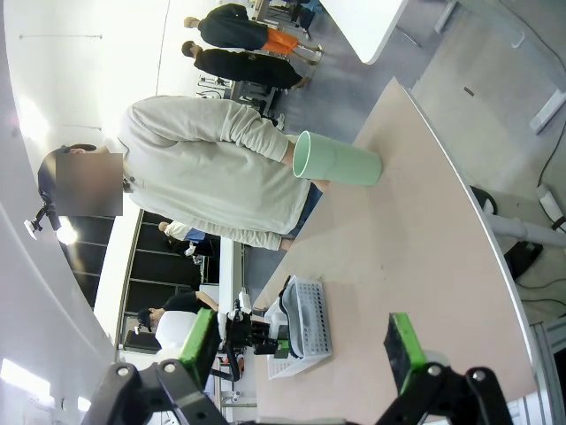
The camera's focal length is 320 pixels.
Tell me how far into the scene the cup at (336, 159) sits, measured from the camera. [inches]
Around 22.0 inches.
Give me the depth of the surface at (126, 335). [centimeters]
Close to 577.6 centimeters.
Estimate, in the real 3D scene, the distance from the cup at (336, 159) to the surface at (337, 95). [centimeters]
Somewhere around 269.9 centimeters.
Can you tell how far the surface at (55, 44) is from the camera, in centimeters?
Maybe 342.9 centimeters.
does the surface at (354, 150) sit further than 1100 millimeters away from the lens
no
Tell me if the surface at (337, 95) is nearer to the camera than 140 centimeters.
no
